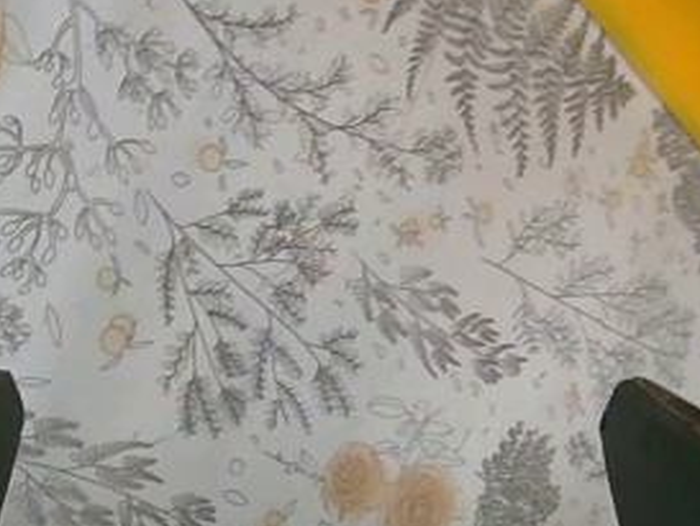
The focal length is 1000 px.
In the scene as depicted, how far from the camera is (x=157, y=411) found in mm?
335

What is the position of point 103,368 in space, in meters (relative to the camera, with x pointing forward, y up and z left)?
(0.321, -0.034, 0.080)

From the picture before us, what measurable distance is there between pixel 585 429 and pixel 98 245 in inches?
10.51

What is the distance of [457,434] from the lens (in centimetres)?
42.5

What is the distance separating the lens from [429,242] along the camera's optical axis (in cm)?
40.6

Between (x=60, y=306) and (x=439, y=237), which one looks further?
(x=439, y=237)

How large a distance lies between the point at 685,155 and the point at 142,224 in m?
0.30

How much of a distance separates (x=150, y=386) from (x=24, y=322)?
0.163 feet

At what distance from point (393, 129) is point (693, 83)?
0.18 m

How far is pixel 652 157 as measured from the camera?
49.3cm

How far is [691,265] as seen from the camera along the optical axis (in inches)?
20.54

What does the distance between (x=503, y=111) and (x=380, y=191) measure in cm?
7.5

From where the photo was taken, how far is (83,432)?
31.9 centimetres

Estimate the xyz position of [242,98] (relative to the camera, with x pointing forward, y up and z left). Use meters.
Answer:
(0.345, 0.057, 0.037)

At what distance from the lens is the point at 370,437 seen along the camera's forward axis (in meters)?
0.40

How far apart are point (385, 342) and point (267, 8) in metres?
0.14

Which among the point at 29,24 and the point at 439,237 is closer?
the point at 29,24

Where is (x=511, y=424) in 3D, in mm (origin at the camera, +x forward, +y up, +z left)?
(446, -72, -72)

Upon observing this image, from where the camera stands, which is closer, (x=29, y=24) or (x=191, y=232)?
(x=29, y=24)

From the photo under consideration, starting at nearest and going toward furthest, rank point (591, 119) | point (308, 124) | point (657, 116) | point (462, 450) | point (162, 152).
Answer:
point (162, 152), point (308, 124), point (462, 450), point (591, 119), point (657, 116)

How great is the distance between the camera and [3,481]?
0.475 feet

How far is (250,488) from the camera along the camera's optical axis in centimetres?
36.1

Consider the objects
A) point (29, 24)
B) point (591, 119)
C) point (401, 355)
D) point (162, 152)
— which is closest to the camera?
point (29, 24)
